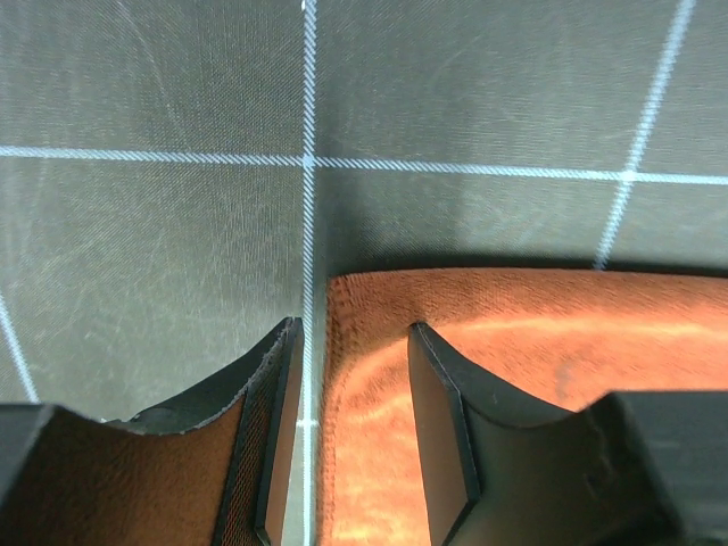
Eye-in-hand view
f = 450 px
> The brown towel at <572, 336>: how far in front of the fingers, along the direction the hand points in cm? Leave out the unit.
0.8
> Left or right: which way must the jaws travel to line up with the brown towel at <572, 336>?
right
